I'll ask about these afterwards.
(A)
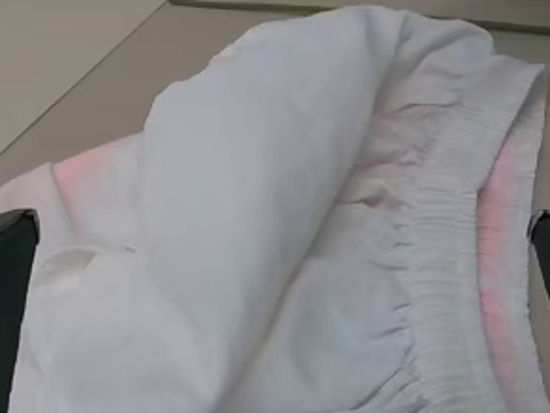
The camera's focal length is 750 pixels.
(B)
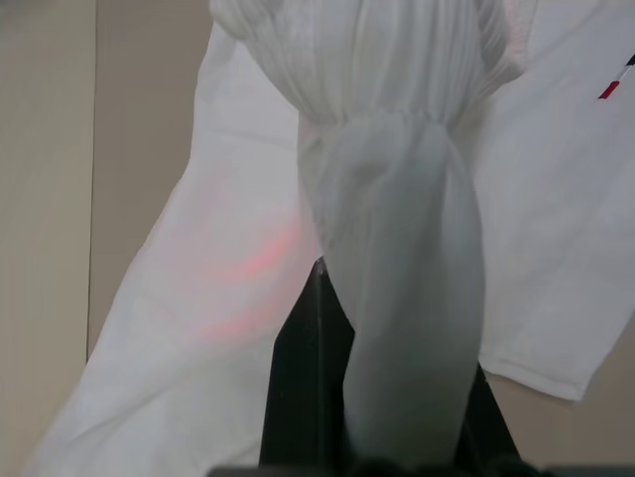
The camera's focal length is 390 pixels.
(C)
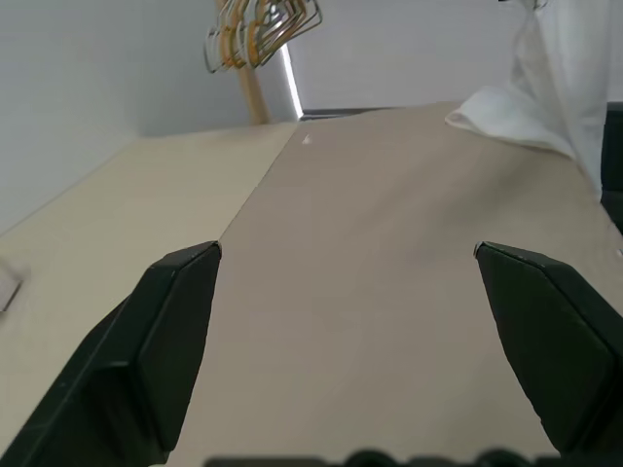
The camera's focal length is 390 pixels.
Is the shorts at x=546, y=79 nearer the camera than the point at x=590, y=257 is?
no
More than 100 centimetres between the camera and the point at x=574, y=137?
no
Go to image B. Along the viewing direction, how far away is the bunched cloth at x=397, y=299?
6.7 centimetres
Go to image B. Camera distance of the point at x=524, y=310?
15.3 centimetres
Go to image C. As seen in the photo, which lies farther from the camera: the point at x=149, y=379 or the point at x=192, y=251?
the point at x=192, y=251
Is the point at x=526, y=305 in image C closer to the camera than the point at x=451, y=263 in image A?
yes
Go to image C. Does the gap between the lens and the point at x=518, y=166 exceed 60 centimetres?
no
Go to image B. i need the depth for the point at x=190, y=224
23.0 centimetres
